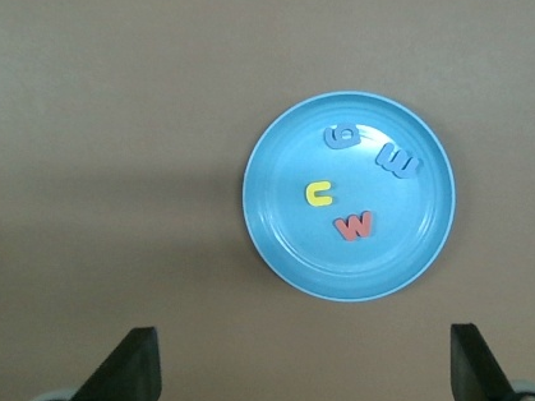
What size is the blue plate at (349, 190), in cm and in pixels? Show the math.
True size ≈ 19.7 cm
Opposite edges: (243, 196), (455, 196)
Apparent size = 455 − 243 = 212 px
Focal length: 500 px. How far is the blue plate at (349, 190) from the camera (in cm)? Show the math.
Depth = focal length × true size ÷ apparent size = 500 × 19.7 ÷ 212 = 46.5 cm
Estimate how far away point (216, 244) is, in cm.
48.8
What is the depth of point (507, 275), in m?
0.484
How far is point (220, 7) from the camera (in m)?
0.476
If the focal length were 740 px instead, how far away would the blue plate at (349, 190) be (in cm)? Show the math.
Depth = focal length × true size ÷ apparent size = 740 × 19.7 ÷ 212 = 68.8 cm
